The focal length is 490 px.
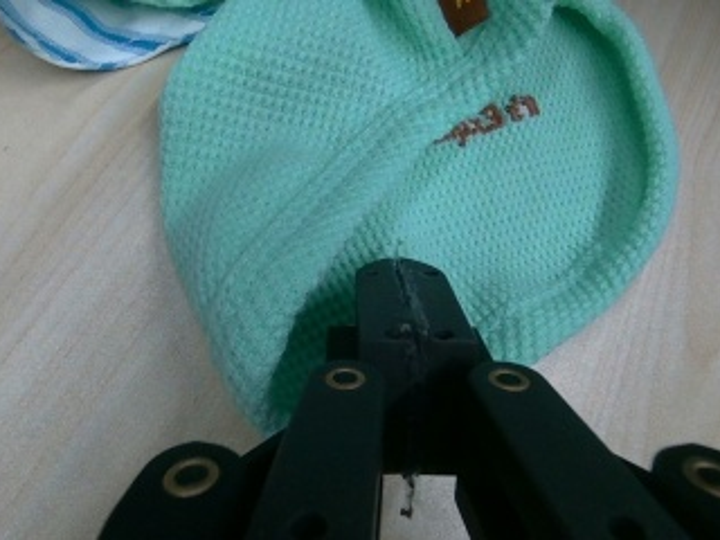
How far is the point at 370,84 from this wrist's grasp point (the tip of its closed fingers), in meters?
0.052

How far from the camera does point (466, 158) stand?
4.58 inches

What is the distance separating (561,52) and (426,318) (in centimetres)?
10.9

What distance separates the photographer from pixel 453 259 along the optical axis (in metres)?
0.103

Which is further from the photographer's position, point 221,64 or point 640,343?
point 640,343

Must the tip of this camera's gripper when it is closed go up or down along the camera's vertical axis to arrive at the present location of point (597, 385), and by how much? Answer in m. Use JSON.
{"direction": "down", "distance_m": 0.021}

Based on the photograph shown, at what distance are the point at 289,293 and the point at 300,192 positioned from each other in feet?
0.075

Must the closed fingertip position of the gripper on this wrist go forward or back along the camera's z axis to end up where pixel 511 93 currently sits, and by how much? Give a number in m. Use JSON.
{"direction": "forward", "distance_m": 0.025}

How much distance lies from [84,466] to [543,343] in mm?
99

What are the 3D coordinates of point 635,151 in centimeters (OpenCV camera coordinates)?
(7.7, -3.3, 13.7)

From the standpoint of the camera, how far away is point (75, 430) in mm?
98

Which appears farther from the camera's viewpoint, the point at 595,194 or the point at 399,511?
the point at 595,194

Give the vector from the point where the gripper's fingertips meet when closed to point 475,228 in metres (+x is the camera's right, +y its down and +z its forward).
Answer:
(0.021, -0.018, 0.008)

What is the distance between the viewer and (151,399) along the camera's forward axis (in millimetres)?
102

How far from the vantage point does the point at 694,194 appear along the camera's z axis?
14.2cm

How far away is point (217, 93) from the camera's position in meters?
0.102

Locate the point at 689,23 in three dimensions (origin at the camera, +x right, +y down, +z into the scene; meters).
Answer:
(0.110, -0.082, 0.163)

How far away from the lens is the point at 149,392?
0.336ft

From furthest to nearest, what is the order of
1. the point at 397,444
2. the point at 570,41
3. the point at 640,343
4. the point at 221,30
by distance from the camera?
the point at 570,41, the point at 640,343, the point at 221,30, the point at 397,444

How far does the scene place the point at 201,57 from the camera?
10.2 centimetres

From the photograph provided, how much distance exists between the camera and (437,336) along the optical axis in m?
0.078

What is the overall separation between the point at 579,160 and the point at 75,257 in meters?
0.131

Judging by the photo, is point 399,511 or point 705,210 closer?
point 399,511

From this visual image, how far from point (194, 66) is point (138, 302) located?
52mm

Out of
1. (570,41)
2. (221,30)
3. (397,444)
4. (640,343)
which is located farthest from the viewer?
(570,41)

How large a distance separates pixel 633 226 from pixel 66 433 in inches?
5.57

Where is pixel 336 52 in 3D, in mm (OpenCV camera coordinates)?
(-6, -51, 114)
